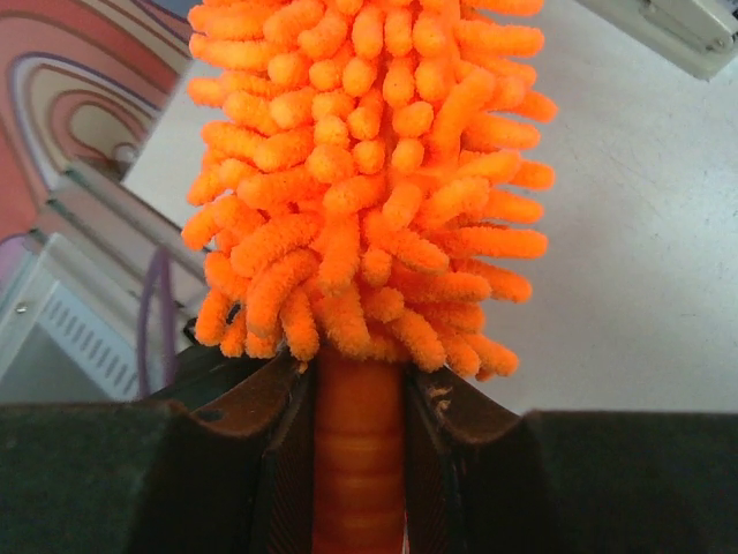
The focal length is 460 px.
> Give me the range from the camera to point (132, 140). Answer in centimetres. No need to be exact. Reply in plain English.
Point (132, 140) lies at roughly 42cm from the camera.
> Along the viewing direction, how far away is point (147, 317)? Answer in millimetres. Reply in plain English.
Along the camera's viewing axis, point (147, 317) is 329mm out.
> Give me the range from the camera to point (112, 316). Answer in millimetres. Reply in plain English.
In this image, the depth of point (112, 316) is roughly 344mm.
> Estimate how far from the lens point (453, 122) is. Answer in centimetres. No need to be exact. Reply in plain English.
The estimated depth of point (453, 122) from the camera is 10cm.
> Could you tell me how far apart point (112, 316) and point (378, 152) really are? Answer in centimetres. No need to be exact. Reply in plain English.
Going straight from point (112, 316) to point (378, 152) covers 32cm.
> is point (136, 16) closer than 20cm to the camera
No
